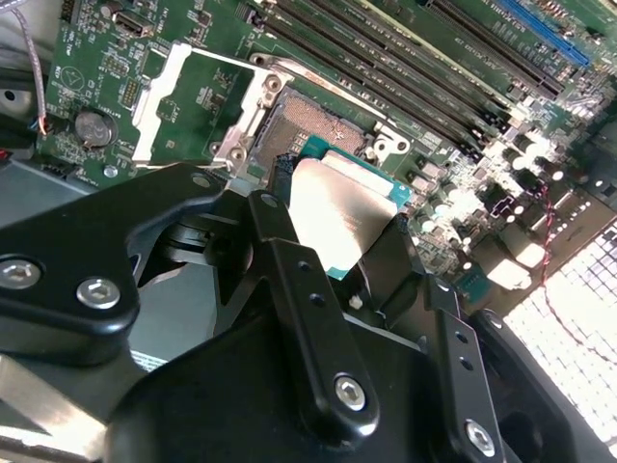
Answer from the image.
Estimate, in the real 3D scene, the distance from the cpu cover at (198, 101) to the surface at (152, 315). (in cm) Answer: 11.9 centimetres
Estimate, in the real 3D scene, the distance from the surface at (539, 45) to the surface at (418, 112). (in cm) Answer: 6.8 centimetres
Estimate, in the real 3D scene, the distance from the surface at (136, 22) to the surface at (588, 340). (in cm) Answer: 39.0 centimetres
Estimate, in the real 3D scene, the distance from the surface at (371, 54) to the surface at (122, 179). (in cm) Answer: 16.6 centimetres
